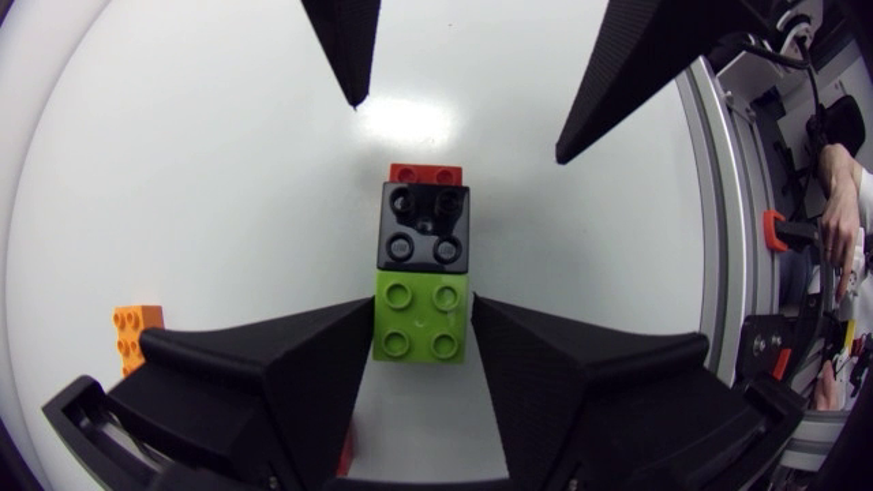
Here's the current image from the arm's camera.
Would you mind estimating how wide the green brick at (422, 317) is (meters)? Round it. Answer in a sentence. For the green brick at (422, 317), the width is 0.03 meters.
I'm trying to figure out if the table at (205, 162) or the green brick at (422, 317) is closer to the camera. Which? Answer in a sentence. Between the table at (205, 162) and the green brick at (422, 317), the lens is nearest to the green brick.
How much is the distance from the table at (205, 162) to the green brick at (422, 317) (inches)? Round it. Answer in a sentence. Going straight from the table at (205, 162) to the green brick at (422, 317) covers 6 inches.
